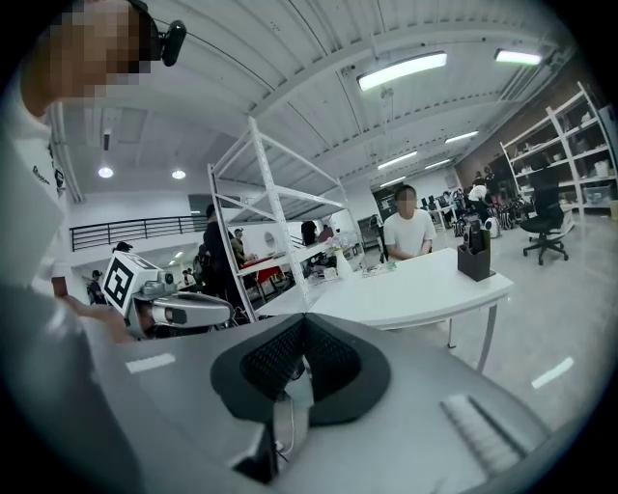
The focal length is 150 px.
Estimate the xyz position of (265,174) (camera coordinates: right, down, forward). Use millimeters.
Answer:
(-239, -383, 775)

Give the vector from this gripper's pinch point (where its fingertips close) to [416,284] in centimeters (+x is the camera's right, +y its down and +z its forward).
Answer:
(47.9, 13.2, 42.4)

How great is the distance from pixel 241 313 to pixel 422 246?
5.933 ft

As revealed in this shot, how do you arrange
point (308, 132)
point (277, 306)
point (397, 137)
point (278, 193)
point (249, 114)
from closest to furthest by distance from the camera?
1. point (278, 193)
2. point (277, 306)
3. point (249, 114)
4. point (308, 132)
5. point (397, 137)

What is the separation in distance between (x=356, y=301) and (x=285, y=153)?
122.6cm

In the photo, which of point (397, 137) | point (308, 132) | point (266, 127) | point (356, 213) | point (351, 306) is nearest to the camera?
point (351, 306)

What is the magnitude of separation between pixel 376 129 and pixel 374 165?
2.035m

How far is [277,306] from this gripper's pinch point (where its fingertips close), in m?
1.125

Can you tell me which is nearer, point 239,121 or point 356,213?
point 239,121

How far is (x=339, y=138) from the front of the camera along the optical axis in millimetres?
2621

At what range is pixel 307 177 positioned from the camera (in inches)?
68.77

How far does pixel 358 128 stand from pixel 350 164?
5.251ft

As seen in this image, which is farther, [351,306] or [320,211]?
[320,211]

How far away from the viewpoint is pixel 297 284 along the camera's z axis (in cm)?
75.9

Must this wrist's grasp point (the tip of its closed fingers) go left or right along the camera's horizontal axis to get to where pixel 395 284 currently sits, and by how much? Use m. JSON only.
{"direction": "right", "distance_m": 0.427}

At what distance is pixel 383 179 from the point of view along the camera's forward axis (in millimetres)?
5299

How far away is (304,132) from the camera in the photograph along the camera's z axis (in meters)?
2.207

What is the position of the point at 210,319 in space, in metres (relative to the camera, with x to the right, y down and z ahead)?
(-0.124, 0.101, 0.154)

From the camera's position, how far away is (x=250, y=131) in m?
0.789

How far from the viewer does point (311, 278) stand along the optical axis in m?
1.706

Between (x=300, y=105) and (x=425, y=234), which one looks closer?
(x=425, y=234)

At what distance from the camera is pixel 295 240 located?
6268mm

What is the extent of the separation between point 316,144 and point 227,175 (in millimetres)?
2236

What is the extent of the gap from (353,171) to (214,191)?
466.2 centimetres

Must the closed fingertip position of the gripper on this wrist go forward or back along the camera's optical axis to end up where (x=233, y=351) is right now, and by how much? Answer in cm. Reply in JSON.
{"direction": "back", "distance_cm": 5.7}

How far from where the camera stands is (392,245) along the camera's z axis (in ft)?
4.538

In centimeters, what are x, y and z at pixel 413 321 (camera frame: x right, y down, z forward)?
(34.7, 26.2, 37.8)
